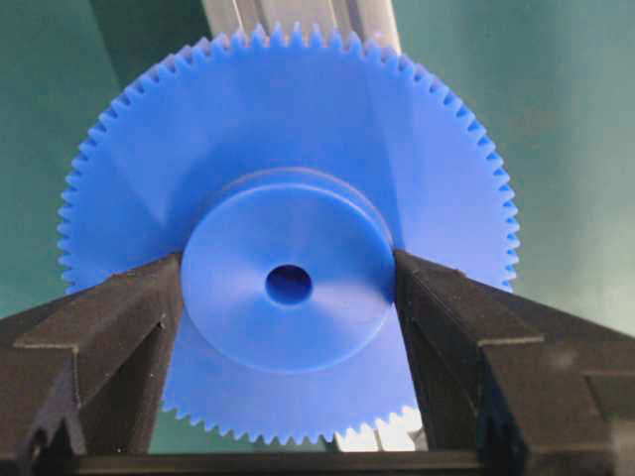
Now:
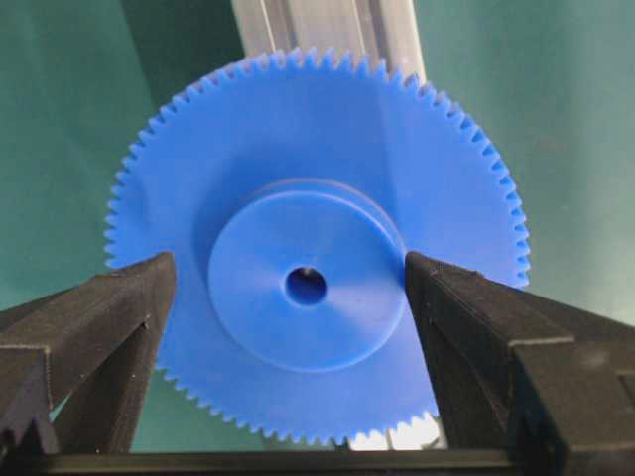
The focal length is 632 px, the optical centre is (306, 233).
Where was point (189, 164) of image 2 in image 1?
[135, 158]
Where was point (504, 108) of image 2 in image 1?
[487, 83]
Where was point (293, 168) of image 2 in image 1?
[250, 159]
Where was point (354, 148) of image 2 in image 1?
[317, 135]
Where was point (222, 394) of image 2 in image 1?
[187, 404]
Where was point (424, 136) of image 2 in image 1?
[393, 119]
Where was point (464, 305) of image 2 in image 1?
on the gripper
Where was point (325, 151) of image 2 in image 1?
[285, 139]
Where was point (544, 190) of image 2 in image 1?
[532, 170]
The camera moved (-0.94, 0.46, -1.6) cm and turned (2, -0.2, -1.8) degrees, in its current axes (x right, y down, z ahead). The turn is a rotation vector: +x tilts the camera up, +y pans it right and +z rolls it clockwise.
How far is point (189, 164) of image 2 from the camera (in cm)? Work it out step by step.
In image 1: (135, 158)
Lens distortion: small
Without the rotation = (135, 158) rotated by (-2, 0.2, 1.8) degrees = (140, 175)
Disparity in x = 140 - 189 = -49 px
Pixels from centre = 140 - 306 = -166 px
Depth = (focal length * move right - pixels from centre * move ahead) / disparity = (632 * (-0.94) - (-166) * (-1.6)) / (-49) = (-594.08 - 265.6) / (-49) = -859.68 / (-49) = 17.5 cm
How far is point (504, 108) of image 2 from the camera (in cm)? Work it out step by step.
In image 1: (487, 83)
Lens distortion: small
Without the rotation = (487, 83) rotated by (-2, 0.2, 1.8) degrees = (492, 112)
Disparity in x = 492 - 504 = -12 px
Pixels from centre = 492 - 306 = 186 px
Depth = (focal length * move right - pixels from centre * move ahead) / disparity = (632 * (-0.94) - 186 * (-1.6)) / (-12) = (-594.08 - (-297.6)) / (-12) = -296.48 / (-12) = 24.7 cm
